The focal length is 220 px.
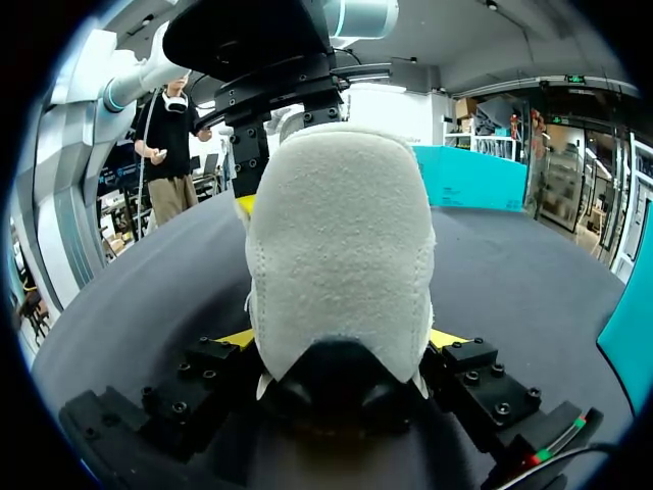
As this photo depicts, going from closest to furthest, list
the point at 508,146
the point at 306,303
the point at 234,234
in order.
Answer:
the point at 306,303 < the point at 234,234 < the point at 508,146

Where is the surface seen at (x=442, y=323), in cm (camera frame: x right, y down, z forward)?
(7.4, 5.3, 14.1)

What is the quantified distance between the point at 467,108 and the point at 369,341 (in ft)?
17.030

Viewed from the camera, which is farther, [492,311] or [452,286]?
[452,286]

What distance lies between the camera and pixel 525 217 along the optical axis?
399 millimetres

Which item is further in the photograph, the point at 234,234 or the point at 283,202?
the point at 234,234

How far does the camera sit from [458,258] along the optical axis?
22.7 cm

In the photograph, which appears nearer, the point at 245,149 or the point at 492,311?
the point at 245,149

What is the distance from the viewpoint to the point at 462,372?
0.060 meters

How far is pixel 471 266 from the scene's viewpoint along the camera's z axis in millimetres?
210

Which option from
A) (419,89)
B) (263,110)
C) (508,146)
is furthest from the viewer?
(419,89)

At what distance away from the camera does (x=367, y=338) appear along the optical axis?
62mm

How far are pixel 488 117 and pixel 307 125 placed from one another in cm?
399.0

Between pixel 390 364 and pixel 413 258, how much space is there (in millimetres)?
37

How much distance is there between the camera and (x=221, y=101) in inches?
3.75

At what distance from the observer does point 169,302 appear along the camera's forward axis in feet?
0.508

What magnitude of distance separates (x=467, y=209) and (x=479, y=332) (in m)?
0.379

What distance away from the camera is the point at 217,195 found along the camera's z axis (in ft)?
2.209

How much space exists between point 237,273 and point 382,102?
5.161 metres

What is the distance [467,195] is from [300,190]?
0.476m

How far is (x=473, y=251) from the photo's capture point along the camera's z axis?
0.243 metres

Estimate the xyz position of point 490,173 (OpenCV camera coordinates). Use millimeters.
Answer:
(347, -184, 393)

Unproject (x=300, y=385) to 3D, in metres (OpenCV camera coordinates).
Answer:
(-0.013, 0.042, 0.057)
